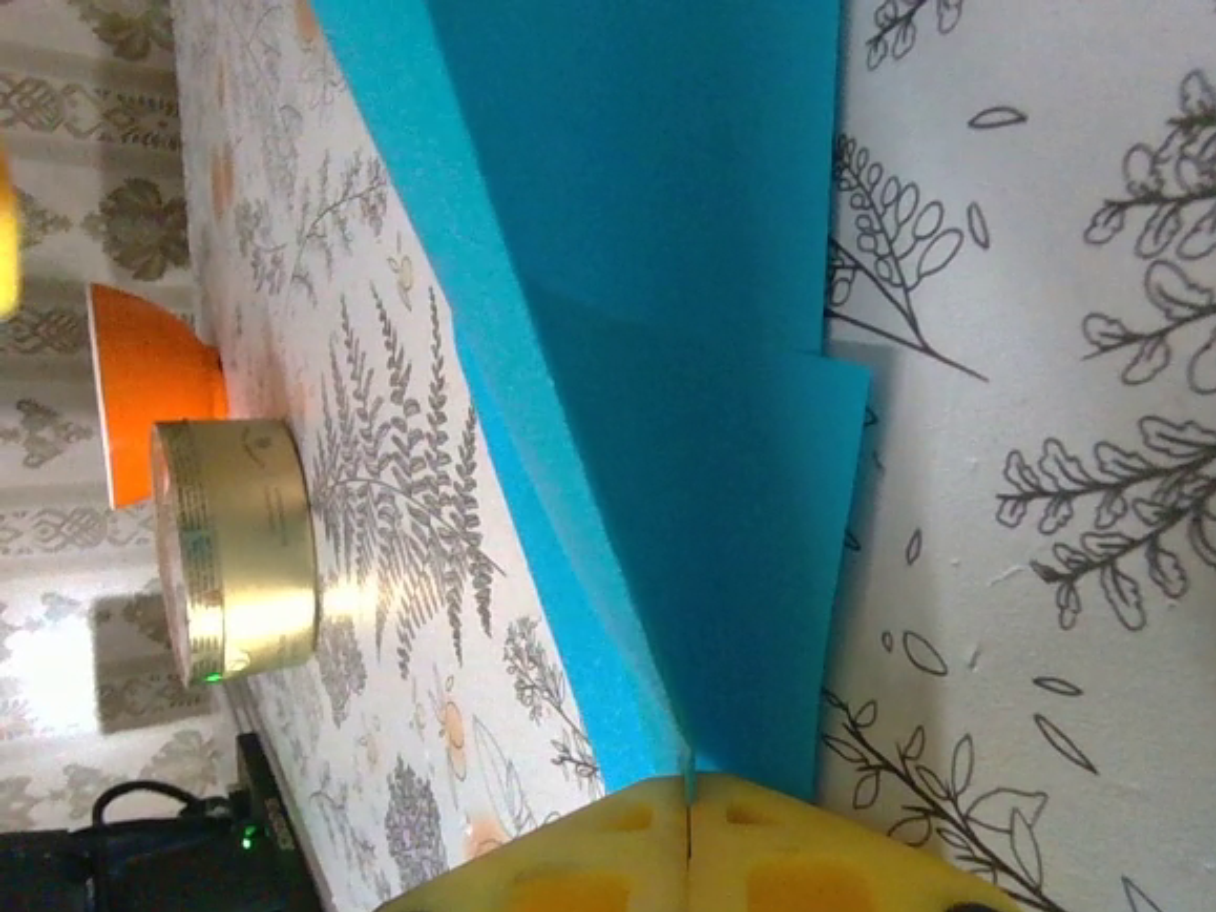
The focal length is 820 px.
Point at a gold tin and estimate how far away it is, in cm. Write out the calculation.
Position in the image: (232, 494)
Endpoints: (226, 420), (245, 674)
Size in the image = √((245 − 226)² + (674 − 420)²) = 255 px
Physical size ≈ 9.2 cm
Distance = focal length × physical size ÷ size in the image = 820 × 9.2 ÷ 255 = 29.6 cm
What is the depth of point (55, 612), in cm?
59.1
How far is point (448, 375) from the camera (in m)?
0.165
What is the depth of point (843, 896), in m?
0.071
